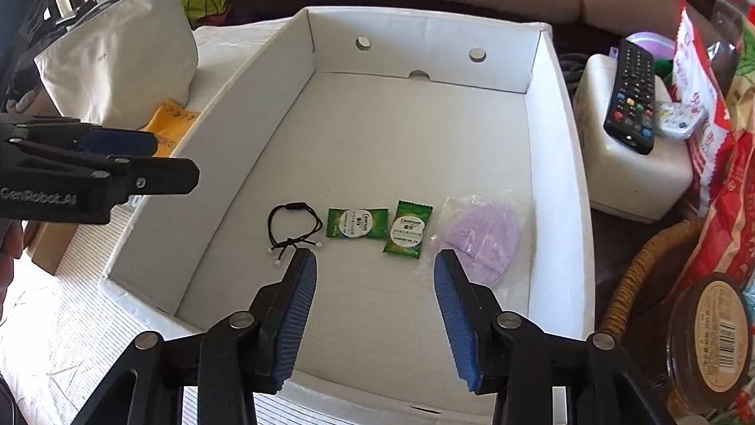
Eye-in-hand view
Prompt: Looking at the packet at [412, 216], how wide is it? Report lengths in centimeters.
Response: 3.0 cm.

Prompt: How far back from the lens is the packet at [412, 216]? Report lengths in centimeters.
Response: 30.8 cm.

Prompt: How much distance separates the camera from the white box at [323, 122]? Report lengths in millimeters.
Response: 400 mm.

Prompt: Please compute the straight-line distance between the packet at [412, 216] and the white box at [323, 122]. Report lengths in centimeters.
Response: 17.0 cm.

